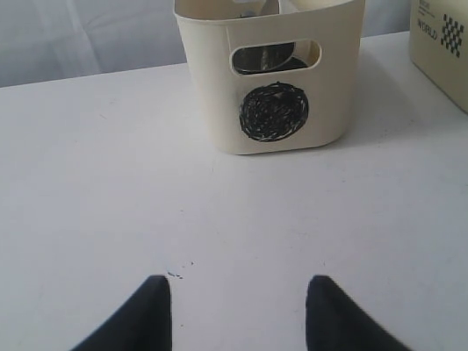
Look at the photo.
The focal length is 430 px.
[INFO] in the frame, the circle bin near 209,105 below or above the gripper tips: Above.
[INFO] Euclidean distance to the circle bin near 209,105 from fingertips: 30 centimetres.
